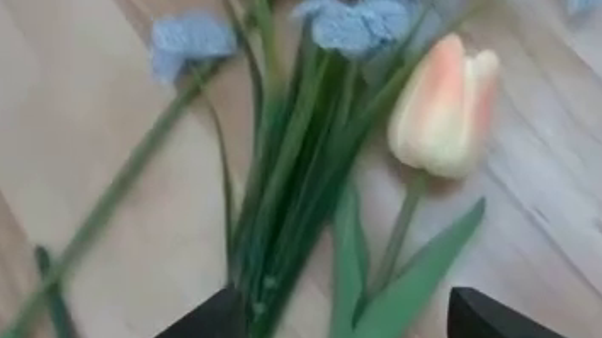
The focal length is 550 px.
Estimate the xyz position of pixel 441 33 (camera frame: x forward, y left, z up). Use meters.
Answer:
(0.224, -0.056, 0.054)

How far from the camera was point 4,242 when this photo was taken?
22.9 centimetres

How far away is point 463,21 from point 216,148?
0.111m

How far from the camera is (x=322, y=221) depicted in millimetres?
205

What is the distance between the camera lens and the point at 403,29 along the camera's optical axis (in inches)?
8.22

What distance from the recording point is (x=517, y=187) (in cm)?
20.3

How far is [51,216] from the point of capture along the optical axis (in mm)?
229

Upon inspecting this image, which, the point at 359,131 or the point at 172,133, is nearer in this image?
the point at 359,131

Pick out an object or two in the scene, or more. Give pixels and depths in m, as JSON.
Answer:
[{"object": "peach bud", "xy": [446, 106], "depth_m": 0.190}]

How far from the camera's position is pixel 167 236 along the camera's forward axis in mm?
218

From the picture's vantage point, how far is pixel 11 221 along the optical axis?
0.758 ft

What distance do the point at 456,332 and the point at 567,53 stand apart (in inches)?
6.18

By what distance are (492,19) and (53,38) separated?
0.191 metres

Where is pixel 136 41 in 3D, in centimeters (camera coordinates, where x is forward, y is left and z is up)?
(24.6, 7.2, 5.6)

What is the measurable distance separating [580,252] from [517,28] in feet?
0.296

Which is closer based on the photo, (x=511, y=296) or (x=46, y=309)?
(x=511, y=296)

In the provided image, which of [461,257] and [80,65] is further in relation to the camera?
[80,65]

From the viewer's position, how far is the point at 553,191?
7.89 inches
